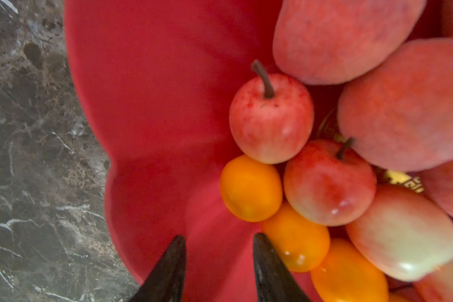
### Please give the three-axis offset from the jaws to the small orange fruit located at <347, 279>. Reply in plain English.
6.1 cm right, 0.4 cm down and 1.4 cm back in the gripper frame.

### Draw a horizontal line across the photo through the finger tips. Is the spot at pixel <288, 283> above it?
No.

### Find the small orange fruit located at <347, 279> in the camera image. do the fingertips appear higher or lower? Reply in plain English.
The fingertips are higher in the camera image.

